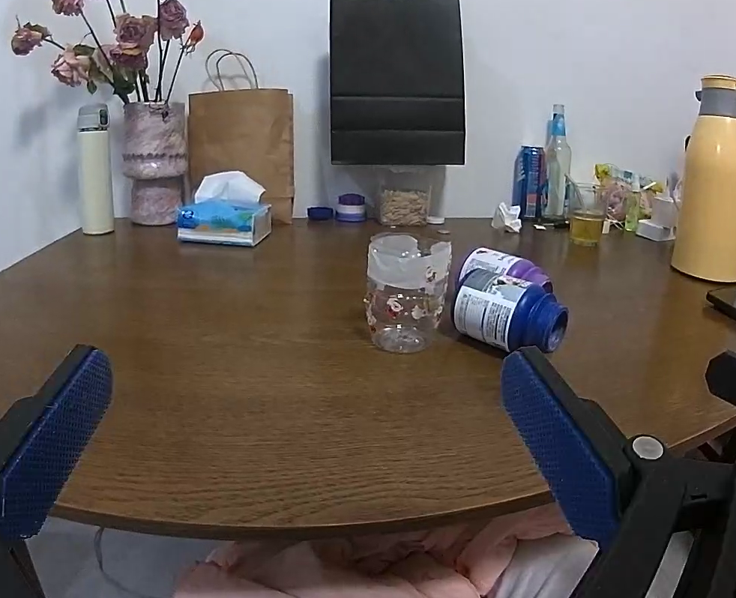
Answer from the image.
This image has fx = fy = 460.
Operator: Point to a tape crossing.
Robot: I can't find the tape crossing in this picture.
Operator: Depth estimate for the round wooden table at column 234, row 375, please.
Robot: 13.7 in
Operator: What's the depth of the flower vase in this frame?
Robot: 29.7 in
